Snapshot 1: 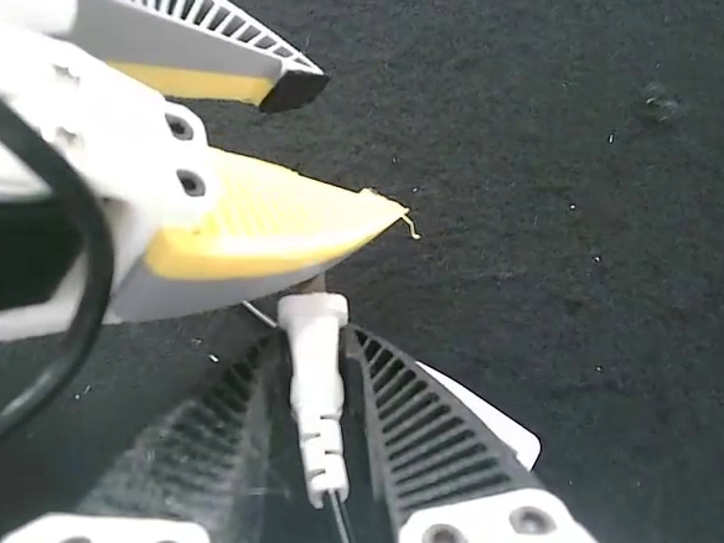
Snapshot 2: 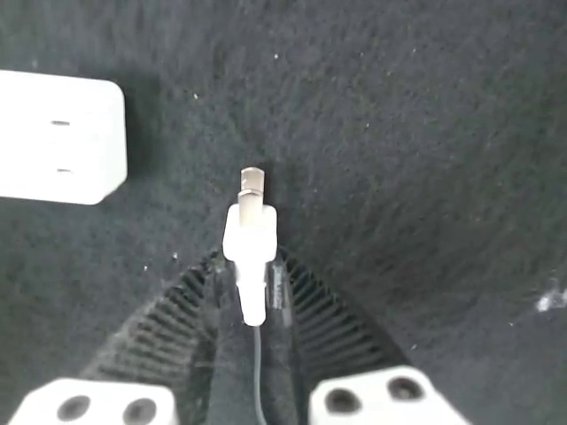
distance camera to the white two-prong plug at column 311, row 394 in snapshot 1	4.5 inches.
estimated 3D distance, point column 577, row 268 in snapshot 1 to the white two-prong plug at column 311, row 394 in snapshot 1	5.8 inches.
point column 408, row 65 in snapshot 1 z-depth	10.1 inches.
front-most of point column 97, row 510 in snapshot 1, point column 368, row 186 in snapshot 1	Point column 97, row 510 in snapshot 1.
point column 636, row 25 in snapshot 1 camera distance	11.2 inches.
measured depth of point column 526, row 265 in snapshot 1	8.7 inches.
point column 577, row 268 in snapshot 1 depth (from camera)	8.8 inches.
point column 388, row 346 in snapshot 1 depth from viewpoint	4.6 inches.
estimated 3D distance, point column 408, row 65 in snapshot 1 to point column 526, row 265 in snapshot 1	4.2 inches.
